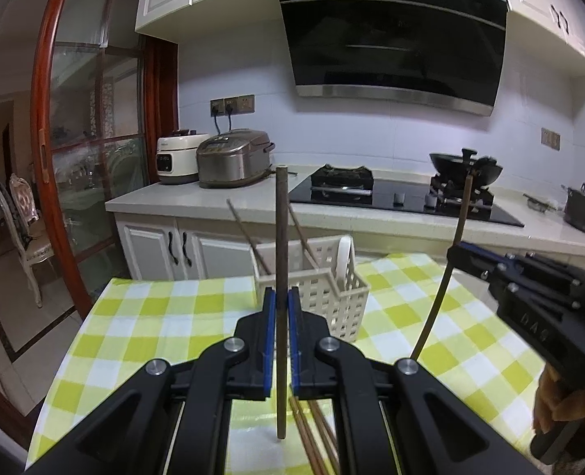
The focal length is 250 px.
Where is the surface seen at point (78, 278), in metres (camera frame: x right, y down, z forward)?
(-0.963, 0.192, 0.829)

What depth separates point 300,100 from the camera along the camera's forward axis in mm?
1082

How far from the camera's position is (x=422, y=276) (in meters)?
0.53

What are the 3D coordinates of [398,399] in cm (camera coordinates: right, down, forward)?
(3.3, 4.9, 6.0)

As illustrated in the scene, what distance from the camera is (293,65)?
87.8 cm

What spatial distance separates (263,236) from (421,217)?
45.3 centimetres

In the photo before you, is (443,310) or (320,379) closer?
(320,379)

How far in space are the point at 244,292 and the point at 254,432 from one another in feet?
0.97

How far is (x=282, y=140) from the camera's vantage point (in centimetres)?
118.5

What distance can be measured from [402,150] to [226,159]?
0.79 metres

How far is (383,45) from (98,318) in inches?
47.72

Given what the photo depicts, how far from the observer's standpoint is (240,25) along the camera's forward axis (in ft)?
3.11

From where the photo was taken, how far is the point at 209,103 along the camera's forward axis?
118.8cm

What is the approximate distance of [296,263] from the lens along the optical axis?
366 mm

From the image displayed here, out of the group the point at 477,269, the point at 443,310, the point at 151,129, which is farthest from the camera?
the point at 151,129

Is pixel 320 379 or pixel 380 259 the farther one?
pixel 380 259

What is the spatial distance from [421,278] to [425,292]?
0.06 metres

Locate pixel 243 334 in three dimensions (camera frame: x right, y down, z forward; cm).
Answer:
(-1.8, 3.7, 9.1)

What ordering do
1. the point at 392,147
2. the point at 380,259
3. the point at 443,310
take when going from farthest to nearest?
the point at 392,147 → the point at 380,259 → the point at 443,310

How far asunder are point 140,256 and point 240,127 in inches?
31.51

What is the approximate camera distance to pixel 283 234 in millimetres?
113

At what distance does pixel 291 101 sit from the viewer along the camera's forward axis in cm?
109.4

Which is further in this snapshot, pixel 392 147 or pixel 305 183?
pixel 392 147
